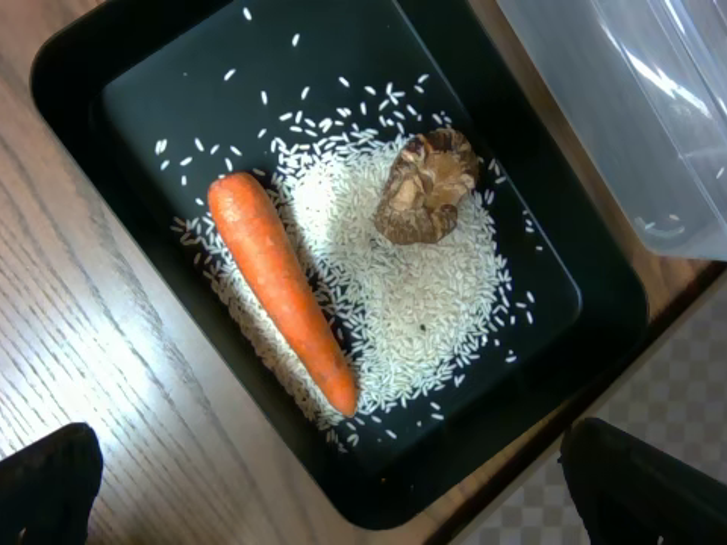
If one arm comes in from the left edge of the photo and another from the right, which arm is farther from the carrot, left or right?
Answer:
Right
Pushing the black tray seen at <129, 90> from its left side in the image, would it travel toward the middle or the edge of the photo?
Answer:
The middle
